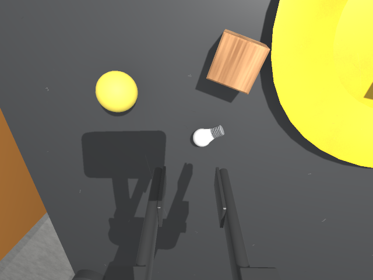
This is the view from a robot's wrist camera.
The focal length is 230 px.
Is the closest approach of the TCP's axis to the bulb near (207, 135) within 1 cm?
No.
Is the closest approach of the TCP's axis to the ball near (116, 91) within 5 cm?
No.
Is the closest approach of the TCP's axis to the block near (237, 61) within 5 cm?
No.
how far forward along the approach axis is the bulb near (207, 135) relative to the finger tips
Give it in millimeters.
85 mm.
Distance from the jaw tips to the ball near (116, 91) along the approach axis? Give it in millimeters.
That'd be 82 mm.
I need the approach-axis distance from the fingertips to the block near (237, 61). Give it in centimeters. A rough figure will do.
About 6 cm along the axis.
